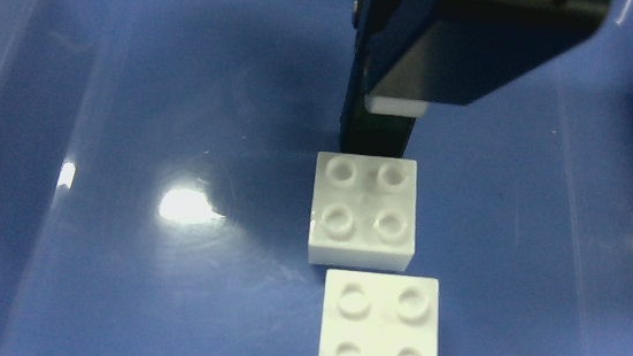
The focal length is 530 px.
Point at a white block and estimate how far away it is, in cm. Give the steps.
Pixel: (379, 316)
Edge pixels: (321, 328), (437, 338)
Span in pixels = √((437 − 321)² + (338 − 328)²) = 116 px
True span ≈ 3.1 cm
Depth = focal length × true span ÷ span in pixels = 530 × 3.1 ÷ 116 = 14.2 cm
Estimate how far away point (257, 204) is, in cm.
18.3
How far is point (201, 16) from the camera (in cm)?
21.3
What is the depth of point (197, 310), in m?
0.169
